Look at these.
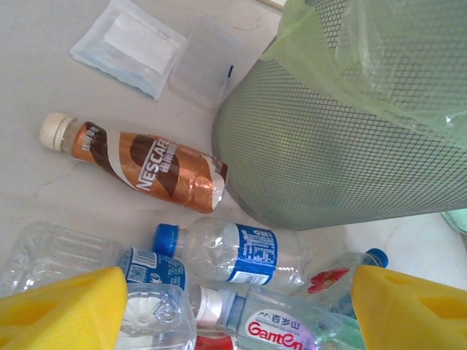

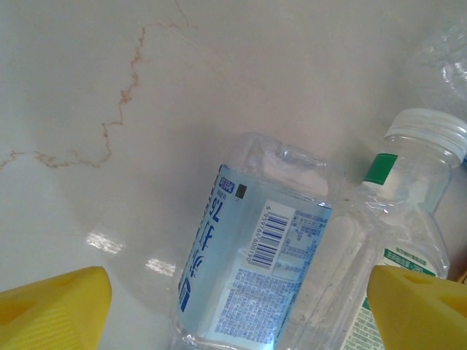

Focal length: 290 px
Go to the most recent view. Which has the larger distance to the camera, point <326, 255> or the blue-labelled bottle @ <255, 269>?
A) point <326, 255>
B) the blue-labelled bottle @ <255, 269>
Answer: A)
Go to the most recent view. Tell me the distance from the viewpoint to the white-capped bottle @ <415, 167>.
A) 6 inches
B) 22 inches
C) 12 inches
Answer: A)
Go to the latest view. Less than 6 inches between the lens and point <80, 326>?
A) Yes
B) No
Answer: A)
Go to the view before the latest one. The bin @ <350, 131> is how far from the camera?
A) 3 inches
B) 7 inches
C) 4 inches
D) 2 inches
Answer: B)
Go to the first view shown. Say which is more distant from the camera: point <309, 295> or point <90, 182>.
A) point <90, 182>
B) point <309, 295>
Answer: B)
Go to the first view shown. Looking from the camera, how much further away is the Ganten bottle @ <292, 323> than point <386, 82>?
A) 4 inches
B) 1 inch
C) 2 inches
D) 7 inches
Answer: A)
